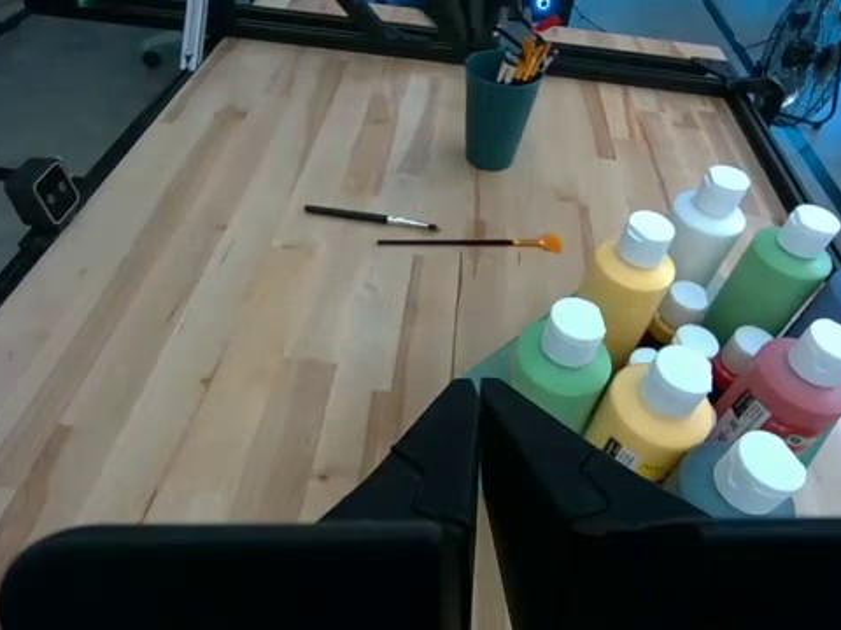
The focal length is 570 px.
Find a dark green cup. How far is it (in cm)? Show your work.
Pixel: (498, 104)
Edge pixels: (467, 108), (530, 110)
Apparent size = sqrt((530 - 467)^2 + (110 - 108)^2) = 63 px
True size ≈ 6.4 cm
Depth = focal length * true size / apparent size = 570 * 6.4 / 63 = 57.9 cm
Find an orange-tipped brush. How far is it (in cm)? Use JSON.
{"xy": [549, 242], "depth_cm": 55.8}
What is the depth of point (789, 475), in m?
0.22
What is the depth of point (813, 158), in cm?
241.2
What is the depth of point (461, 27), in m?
0.36
